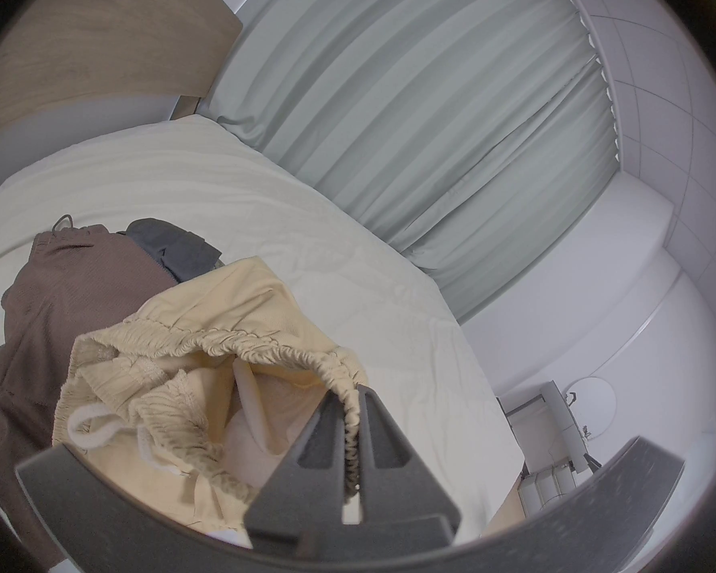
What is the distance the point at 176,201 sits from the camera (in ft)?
1.036

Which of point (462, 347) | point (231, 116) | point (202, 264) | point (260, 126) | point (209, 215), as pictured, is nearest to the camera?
point (202, 264)

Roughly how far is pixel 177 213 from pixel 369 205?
3.452ft

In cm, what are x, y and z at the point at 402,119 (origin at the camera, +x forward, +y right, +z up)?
(87.7, 23.8, 84.8)

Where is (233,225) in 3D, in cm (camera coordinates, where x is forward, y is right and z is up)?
(41.2, -27.9, 13.6)

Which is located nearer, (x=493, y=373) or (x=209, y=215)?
(x=209, y=215)

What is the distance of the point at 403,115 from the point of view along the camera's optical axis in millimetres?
865

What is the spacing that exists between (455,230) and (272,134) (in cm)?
129.8

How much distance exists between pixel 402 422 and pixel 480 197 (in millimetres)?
1434

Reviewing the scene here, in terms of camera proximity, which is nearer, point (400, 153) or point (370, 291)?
point (370, 291)

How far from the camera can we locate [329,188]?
109.9 centimetres

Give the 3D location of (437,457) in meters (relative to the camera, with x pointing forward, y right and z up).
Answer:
(0.392, 0.191, -0.400)

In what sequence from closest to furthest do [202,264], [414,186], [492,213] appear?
[202,264] → [414,186] → [492,213]

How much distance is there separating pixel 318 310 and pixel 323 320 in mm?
28

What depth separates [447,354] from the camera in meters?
0.835

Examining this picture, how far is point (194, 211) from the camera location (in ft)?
1.124

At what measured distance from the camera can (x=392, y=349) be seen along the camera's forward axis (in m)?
0.563

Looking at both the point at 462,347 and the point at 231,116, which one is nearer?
the point at 231,116

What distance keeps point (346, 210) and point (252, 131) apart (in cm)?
67.4

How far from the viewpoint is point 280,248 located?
48.9cm

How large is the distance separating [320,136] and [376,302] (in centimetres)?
85.8

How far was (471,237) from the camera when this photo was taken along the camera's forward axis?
1452 millimetres

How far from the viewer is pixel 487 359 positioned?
185.1cm
